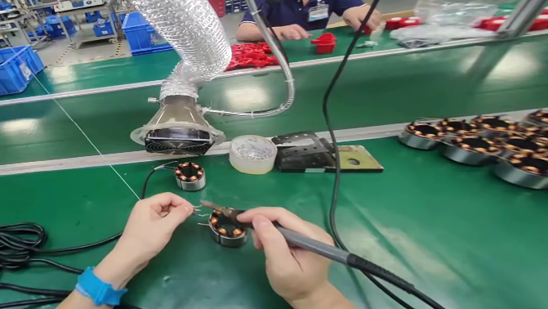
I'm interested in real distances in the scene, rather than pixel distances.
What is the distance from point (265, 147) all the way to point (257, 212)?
26.8 cm

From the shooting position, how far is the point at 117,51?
2751 millimetres

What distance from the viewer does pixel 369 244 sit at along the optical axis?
48.7cm

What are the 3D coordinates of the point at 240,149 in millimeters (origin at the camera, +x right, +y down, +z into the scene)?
(-61, -9, 583)

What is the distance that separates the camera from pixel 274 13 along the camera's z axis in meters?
1.209

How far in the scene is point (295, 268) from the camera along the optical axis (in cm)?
30.5

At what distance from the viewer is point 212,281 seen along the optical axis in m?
0.398

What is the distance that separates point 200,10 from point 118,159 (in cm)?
45.4

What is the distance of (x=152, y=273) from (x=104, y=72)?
3.180 feet

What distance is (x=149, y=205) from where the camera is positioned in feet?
1.160

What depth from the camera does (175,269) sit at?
0.397m

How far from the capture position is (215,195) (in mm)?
504

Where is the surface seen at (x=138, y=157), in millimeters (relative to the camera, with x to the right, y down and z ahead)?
(-284, 26, 554)

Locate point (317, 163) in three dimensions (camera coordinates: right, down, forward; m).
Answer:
(0.072, 0.018, 0.599)

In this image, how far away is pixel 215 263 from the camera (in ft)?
1.376
